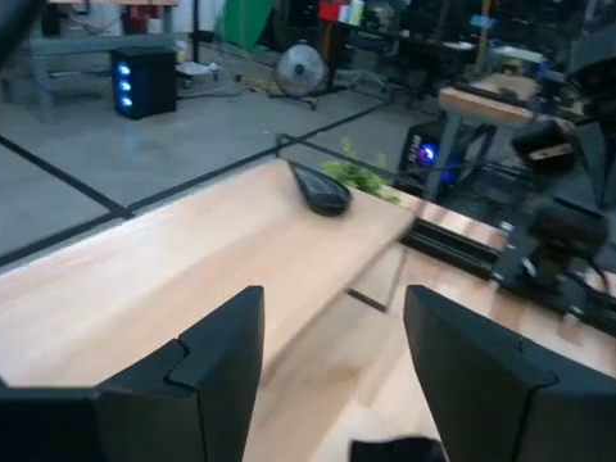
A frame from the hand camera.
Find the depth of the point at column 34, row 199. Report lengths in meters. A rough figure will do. ~2.27m
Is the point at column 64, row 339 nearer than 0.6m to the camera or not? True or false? True
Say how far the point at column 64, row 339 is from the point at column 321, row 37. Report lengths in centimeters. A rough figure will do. ~505cm
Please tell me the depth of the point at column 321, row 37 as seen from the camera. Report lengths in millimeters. ~4759mm
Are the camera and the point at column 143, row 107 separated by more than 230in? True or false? False
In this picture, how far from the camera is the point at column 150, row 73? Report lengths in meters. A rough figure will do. ~3.46m
